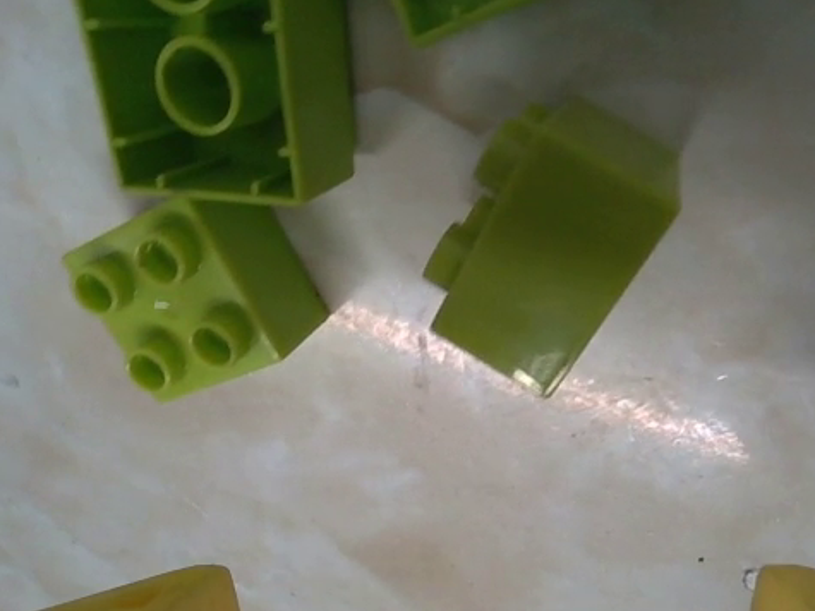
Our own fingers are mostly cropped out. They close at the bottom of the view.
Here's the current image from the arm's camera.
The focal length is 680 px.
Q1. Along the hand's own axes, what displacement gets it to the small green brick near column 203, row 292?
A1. The gripper should go 0.049 m to the left, 0.031 m up and 0.037 m forward.

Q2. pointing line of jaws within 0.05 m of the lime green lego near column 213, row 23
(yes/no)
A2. no

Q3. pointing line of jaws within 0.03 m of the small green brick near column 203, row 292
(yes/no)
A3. no

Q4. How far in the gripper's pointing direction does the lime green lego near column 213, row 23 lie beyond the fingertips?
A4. 0.035 m along the approach axis.

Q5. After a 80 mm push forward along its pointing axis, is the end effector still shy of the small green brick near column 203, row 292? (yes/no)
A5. no

